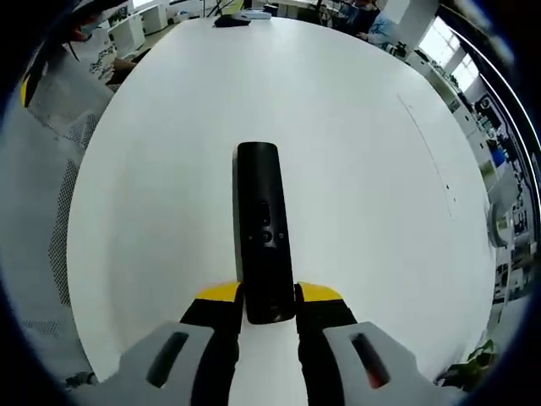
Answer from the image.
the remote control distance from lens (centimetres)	13
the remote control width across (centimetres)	4
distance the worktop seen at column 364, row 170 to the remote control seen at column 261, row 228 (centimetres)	14
